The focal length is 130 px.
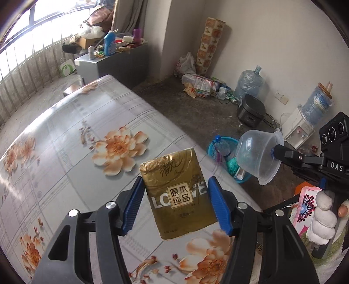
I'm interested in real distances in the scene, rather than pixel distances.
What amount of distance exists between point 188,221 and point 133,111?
0.882 feet

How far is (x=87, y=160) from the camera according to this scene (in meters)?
0.210

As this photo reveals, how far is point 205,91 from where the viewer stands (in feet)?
3.910

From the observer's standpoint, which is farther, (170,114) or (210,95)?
(210,95)

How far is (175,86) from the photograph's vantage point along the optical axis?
1.251m

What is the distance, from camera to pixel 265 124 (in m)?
1.196

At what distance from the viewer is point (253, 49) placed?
95.9 cm

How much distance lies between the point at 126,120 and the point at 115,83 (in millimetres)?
175

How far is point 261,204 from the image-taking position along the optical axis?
692 mm

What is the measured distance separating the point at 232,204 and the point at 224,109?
122.6cm

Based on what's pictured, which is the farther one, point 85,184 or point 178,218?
point 85,184

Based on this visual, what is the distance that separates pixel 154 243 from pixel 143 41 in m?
1.348

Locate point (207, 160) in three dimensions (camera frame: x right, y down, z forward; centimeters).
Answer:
(6.5, 2.7, 25.8)

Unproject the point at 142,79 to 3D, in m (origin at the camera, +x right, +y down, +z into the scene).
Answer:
(-0.322, -0.673, 1.197)

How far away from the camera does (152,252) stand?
148 mm

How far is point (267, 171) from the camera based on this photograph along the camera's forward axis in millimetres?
163

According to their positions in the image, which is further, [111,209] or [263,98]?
[263,98]
